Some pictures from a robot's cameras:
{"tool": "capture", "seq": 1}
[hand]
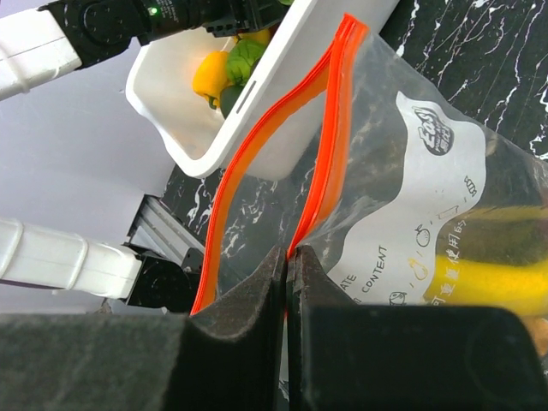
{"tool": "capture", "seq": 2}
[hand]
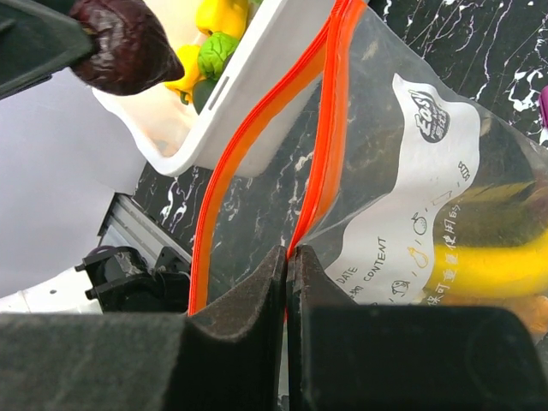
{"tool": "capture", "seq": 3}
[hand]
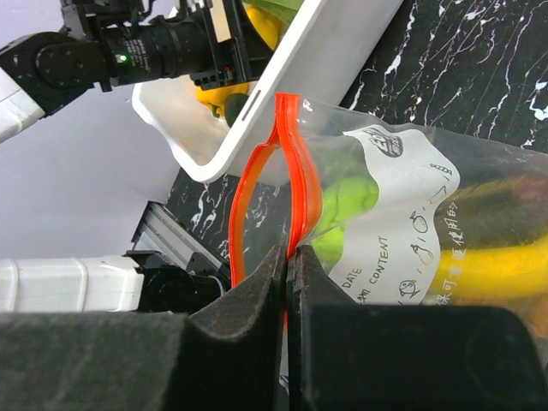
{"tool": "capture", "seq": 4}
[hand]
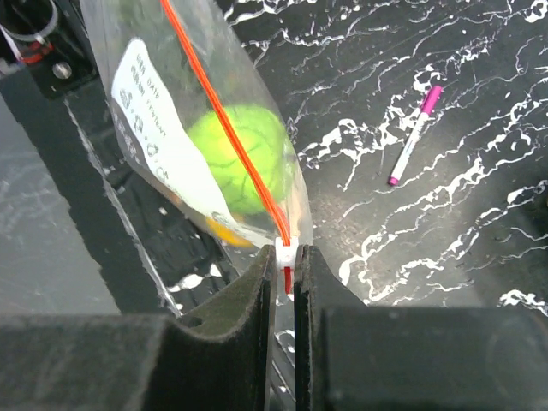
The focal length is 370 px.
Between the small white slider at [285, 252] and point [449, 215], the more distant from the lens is point [449, 215].
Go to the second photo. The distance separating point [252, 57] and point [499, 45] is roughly 24.3 cm.
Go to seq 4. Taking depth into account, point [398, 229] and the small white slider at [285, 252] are 32.2 cm apart.
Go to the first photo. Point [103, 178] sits 72.1 cm from the camera.
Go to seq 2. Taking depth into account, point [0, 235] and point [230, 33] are 50.9 cm apart.
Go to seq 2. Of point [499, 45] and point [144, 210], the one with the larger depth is point [144, 210].
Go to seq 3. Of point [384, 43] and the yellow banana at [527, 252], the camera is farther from point [384, 43].
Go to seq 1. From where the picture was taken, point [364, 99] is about 14.4 cm away.
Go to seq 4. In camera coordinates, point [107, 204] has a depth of 45.2 cm.
